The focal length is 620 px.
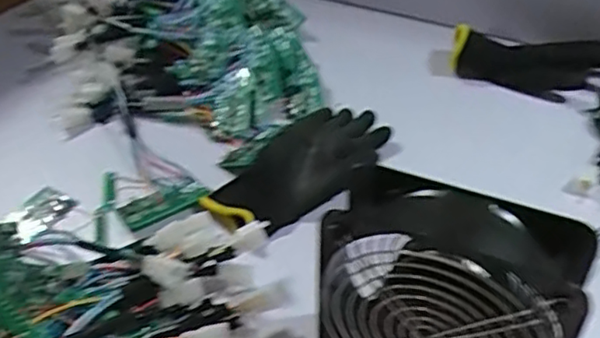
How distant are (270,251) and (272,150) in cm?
10.8

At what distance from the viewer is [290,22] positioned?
810 mm

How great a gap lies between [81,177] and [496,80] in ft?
1.68

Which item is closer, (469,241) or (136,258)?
(469,241)

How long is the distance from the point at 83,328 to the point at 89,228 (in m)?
0.15

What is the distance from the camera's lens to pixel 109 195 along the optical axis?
606 millimetres

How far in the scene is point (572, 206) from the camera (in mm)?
574

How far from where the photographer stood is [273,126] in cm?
65.0

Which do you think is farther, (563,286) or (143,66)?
(143,66)

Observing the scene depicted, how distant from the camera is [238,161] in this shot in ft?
2.01

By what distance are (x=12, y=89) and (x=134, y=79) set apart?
15.2 cm

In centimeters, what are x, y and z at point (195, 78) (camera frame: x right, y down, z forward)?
(-12.3, -10.6, 73.1)

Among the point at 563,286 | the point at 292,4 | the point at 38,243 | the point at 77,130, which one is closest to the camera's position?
the point at 563,286

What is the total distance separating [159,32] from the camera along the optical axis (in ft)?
2.58

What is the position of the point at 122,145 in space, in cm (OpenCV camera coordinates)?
(-19.2, -2.6, 67.4)

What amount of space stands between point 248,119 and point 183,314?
266 mm

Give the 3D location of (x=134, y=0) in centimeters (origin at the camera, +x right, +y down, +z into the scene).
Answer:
(-21.9, -22.2, 82.3)

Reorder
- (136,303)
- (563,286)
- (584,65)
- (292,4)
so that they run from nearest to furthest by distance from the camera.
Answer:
(563,286) → (136,303) → (584,65) → (292,4)

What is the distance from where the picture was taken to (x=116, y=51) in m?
0.76

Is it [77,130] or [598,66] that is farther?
[598,66]

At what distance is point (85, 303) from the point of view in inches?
17.28

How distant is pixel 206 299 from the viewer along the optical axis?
45.4cm

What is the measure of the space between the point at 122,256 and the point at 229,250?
3.25 inches
